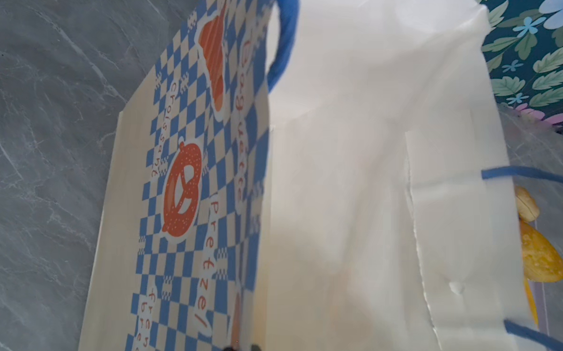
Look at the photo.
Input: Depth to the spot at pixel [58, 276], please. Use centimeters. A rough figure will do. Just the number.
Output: 29
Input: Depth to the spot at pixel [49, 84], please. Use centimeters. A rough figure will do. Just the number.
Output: 34
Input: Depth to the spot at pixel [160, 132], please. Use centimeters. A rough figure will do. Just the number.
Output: 17
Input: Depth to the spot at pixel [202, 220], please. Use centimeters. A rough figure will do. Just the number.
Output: 11
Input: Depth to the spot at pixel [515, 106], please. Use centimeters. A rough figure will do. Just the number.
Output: 72
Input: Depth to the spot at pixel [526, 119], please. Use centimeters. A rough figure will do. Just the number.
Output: 71
